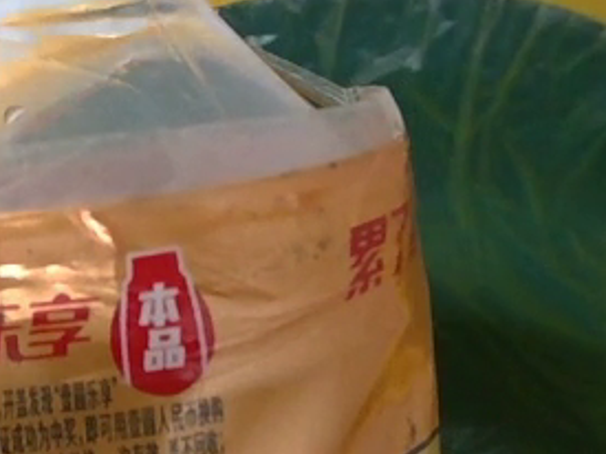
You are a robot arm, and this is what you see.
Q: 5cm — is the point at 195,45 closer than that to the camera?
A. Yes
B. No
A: B.
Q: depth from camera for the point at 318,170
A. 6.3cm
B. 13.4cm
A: A.
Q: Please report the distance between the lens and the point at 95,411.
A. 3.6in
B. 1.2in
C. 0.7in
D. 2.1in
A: D.
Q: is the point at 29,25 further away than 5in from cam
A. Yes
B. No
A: B.
